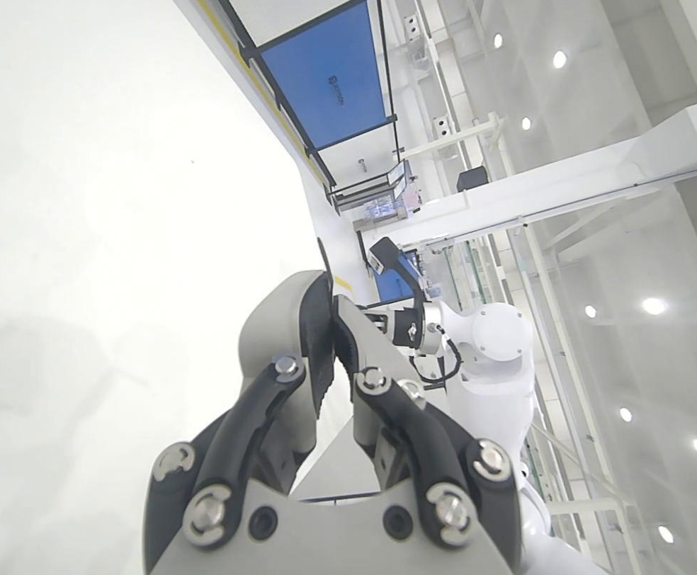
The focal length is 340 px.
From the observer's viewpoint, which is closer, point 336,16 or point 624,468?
point 336,16

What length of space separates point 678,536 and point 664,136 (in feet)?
14.311

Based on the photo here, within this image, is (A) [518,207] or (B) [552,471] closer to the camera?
(A) [518,207]

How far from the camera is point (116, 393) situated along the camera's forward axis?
0.181 m

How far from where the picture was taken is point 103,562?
146mm

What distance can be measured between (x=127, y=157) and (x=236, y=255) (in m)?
0.153

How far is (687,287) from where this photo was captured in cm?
310.5

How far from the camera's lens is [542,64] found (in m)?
3.939

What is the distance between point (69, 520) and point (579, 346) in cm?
559.5

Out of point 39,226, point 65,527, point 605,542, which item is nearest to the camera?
point 65,527

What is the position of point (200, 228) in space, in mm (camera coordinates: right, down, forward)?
(-150, -59, 315)

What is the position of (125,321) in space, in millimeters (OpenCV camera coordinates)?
(-148, 22, 201)

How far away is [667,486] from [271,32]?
5933mm

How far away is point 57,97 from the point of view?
193mm

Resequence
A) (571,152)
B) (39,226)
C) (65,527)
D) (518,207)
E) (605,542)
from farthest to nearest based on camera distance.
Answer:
(605,542) > (571,152) > (518,207) > (39,226) > (65,527)

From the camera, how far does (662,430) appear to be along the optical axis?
3.608 m

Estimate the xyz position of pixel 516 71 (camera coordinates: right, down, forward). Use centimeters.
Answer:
(218.9, -281.9, 434.5)

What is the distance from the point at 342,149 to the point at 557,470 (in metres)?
5.316

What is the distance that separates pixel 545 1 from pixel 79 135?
5151 millimetres

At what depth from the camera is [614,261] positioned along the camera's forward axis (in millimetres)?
3825

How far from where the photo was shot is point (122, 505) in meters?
0.165

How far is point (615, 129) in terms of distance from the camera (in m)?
3.350

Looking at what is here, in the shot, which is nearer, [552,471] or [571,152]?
[571,152]
